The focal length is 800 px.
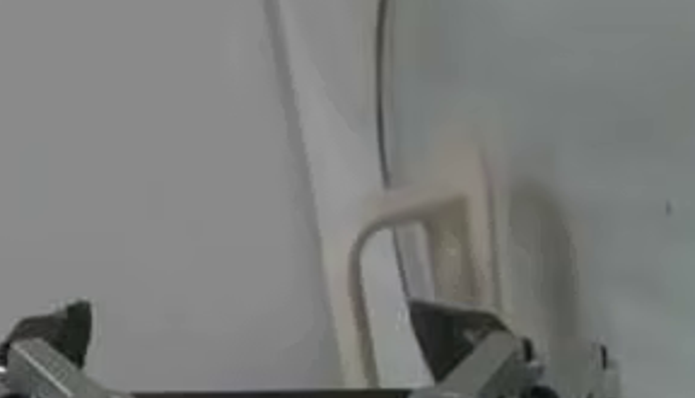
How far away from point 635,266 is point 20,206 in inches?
17.28

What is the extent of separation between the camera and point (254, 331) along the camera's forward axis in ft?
1.994

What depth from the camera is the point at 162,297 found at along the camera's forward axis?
1.911 feet

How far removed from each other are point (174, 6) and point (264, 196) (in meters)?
0.153

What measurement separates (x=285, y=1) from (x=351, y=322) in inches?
8.73

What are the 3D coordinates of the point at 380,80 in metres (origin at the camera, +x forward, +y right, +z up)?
(0.372, 0.014, 0.055)

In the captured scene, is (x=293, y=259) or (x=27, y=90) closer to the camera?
(x=27, y=90)

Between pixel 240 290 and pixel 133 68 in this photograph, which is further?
pixel 240 290

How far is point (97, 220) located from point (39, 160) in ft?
0.198

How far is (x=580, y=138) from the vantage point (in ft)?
0.757

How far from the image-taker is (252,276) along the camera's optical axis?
1.959ft

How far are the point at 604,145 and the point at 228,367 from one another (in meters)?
0.442

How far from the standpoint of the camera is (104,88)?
0.536m

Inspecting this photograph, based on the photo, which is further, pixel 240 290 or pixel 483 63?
pixel 240 290

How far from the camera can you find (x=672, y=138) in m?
0.196

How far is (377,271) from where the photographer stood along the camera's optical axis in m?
0.466

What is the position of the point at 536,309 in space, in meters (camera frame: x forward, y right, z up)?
(0.284, 0.062, -0.036)

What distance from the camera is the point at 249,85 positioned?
1.852 feet

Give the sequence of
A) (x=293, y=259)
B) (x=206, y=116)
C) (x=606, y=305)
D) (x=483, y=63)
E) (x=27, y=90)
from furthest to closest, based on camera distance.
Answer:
(x=293, y=259) > (x=206, y=116) > (x=27, y=90) > (x=483, y=63) > (x=606, y=305)

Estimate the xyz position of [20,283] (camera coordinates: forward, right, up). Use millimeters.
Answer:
(551, -236, -62)

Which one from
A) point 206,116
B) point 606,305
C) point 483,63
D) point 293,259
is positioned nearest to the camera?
point 606,305

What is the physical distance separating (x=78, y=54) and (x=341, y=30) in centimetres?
21.1

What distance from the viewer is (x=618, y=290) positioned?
0.233m
